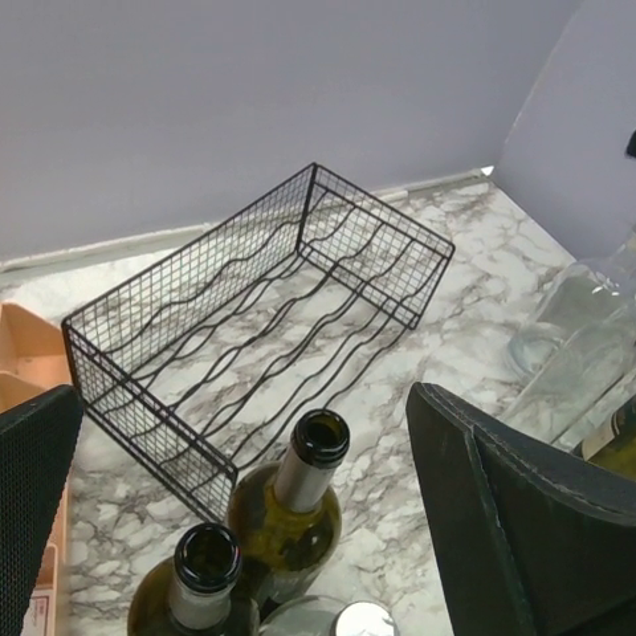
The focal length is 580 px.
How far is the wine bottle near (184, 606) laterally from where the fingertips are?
Left: 0.031 meters.

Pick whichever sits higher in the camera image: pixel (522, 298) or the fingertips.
Pixel (522, 298).

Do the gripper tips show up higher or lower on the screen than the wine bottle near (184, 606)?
Higher.

